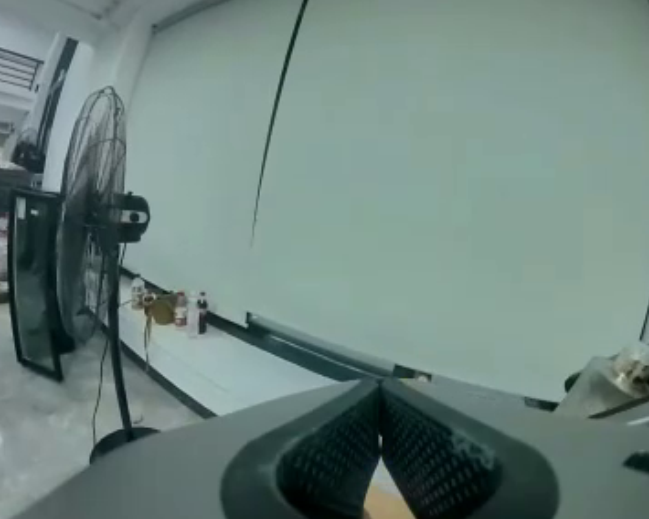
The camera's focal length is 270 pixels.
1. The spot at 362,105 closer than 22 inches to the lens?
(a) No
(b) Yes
a
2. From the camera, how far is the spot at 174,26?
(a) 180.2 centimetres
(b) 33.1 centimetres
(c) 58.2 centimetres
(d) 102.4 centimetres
a
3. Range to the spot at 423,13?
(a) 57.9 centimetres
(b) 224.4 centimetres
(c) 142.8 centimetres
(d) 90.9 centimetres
d
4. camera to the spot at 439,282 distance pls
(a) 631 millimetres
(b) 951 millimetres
b
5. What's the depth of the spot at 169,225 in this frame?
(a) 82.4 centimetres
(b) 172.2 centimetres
b
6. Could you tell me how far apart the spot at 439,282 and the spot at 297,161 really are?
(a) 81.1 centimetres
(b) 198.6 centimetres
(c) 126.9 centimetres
a
